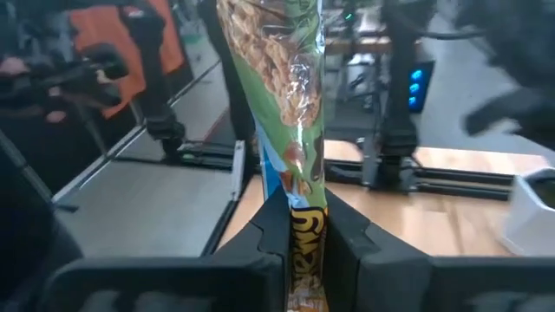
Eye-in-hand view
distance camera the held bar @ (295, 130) I'd estimate 0.08m.
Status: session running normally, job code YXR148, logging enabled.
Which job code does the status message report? The job code is YXR148.
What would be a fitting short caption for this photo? Gripper holding a wrapped snack bar
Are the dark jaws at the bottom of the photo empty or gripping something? gripping something
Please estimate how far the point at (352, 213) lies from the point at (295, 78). The distance is about 0.04m.
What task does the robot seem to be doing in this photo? It seems to be picking up or moving a wrapped snack bar.
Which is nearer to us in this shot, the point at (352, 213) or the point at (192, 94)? Pretty sure it's the point at (352, 213).
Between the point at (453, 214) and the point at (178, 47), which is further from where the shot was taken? The point at (178, 47) is further.
